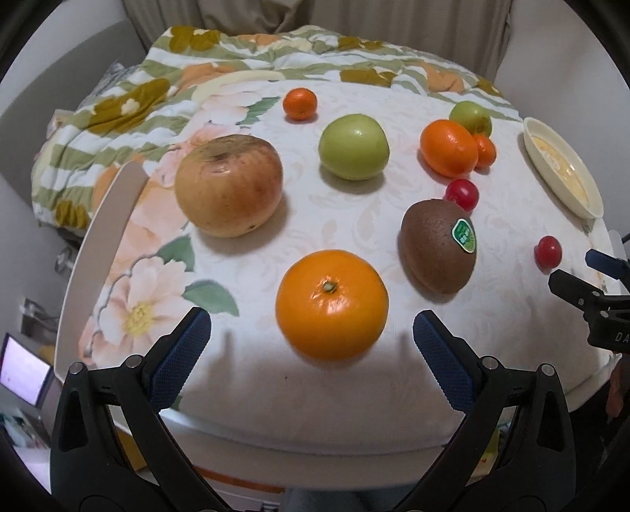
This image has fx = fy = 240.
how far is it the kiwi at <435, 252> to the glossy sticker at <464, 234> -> Going straight from the kiwi at <435, 252> to the glossy sticker at <464, 234> covers 2.2 cm.
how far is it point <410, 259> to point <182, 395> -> Going straight from point <410, 259> to point <182, 395> covers 16.9 cm.
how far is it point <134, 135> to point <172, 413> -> Going straight from point <134, 135> to point <172, 413> covers 74.6 cm.
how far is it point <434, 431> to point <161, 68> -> Going straight from point <434, 431> to point <161, 68> covers 118.0 cm.
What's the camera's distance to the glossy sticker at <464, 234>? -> The estimated depth of the glossy sticker at <464, 234> from the camera is 12.4 cm.
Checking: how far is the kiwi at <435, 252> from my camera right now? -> Measured from the camera, the kiwi at <435, 252> is 12.6 cm away.
